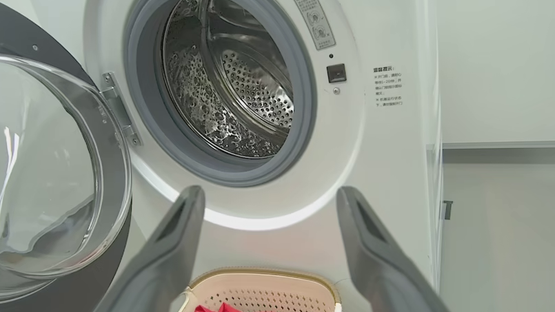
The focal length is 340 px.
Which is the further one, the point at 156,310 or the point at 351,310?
the point at 351,310

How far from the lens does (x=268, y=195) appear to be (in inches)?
22.08

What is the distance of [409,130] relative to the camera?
41.3 centimetres

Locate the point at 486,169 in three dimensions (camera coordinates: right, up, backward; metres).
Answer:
(0.604, -0.042, -1.011)

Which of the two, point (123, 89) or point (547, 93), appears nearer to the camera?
point (123, 89)

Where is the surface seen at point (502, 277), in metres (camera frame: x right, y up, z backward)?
(0.435, -0.234, -0.648)

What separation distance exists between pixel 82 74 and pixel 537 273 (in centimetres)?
86.7

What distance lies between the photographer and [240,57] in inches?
31.32

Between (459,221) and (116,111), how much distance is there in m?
0.803

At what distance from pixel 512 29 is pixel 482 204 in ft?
1.362

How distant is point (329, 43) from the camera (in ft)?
1.380

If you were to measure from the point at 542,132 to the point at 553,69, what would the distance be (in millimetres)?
163

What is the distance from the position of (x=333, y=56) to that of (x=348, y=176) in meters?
0.156

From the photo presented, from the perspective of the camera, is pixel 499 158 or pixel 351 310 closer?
pixel 351 310

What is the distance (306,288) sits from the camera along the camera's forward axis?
567 mm

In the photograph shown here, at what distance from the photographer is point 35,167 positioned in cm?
39.1

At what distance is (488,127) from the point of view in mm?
940

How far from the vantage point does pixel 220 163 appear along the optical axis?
589mm

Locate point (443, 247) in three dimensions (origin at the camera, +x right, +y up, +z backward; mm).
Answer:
(371, -206, -759)

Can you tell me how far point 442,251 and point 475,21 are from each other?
0.542 m

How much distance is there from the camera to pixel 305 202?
1.758ft

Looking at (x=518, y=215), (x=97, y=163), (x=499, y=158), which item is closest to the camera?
(x=97, y=163)

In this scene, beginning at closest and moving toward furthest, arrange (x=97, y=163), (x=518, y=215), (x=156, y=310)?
(x=156, y=310) → (x=97, y=163) → (x=518, y=215)
